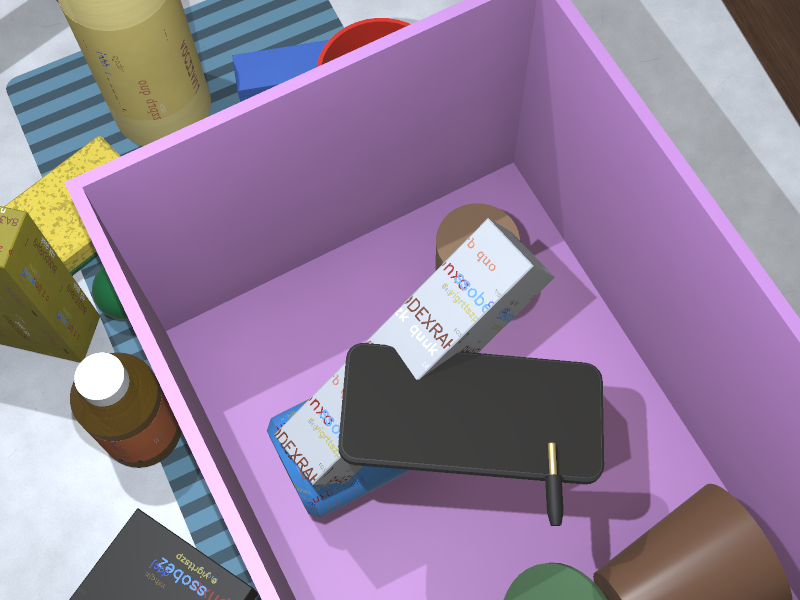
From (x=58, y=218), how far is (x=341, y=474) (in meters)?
0.30

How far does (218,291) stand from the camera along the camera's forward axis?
0.81 m

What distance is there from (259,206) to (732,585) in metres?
0.37

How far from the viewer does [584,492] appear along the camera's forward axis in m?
0.77

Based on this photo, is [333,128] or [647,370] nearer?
[333,128]

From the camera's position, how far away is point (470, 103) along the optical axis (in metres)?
0.76

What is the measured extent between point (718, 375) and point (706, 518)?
85 mm

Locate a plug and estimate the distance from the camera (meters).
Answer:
(554, 490), 0.617 meters

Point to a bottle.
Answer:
(124, 409)

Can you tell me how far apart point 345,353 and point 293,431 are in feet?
0.49

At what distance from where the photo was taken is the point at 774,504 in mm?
707

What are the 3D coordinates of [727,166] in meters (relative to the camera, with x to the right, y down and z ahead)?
(0.246, -0.100, 0.869)

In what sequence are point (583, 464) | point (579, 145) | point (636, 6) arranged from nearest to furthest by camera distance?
point (583, 464) < point (579, 145) < point (636, 6)

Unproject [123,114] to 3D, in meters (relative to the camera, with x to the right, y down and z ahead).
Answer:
(-0.202, -0.136, 0.846)

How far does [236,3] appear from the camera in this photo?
0.93 metres

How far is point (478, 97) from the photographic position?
0.76m

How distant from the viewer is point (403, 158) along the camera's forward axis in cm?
77.6

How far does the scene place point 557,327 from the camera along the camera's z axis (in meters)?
0.82

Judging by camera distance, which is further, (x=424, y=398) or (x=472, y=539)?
(x=472, y=539)
